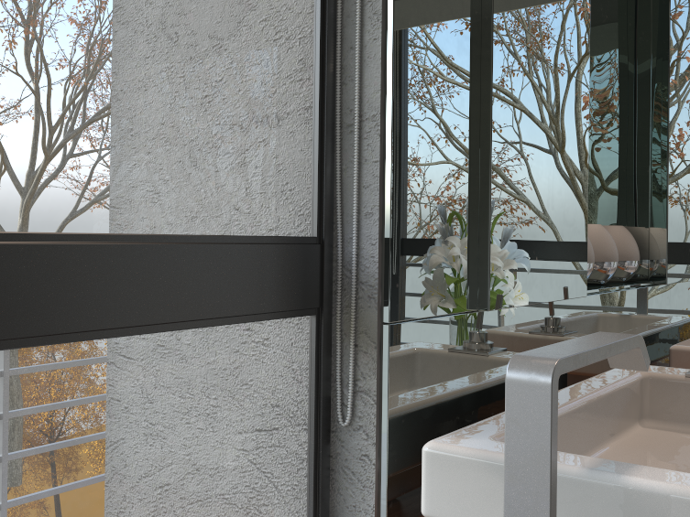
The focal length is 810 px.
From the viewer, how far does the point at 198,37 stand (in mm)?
5059

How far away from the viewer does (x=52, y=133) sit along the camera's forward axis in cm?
1906

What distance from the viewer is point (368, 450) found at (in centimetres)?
96

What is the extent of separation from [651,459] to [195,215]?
438 centimetres

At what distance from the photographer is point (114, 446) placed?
5161 mm

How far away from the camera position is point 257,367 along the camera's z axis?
5.06 metres

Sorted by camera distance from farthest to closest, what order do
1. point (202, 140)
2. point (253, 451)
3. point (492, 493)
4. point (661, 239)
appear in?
point (202, 140), point (253, 451), point (661, 239), point (492, 493)

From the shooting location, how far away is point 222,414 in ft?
16.5

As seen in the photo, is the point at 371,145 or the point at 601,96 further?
the point at 601,96

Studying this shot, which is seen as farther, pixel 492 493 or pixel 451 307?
pixel 451 307

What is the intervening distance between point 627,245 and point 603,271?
0.56 ft

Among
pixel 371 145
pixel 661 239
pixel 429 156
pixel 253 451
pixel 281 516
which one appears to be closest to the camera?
pixel 371 145

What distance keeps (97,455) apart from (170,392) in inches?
2031

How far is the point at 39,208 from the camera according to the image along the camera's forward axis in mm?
2924

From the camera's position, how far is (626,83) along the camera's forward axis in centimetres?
193

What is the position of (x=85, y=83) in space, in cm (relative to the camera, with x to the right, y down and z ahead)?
(-601, -406, 1896)

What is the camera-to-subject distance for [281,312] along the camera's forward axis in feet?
3.03

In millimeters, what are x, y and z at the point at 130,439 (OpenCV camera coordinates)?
(-1336, 1130, 5160)

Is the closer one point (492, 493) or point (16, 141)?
point (492, 493)

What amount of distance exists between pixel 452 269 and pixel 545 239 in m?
0.28

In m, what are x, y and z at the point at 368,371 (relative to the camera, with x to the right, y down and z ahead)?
(0.03, 0.13, 0.96)

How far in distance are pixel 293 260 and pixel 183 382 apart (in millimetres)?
4403

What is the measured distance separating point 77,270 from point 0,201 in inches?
93.1
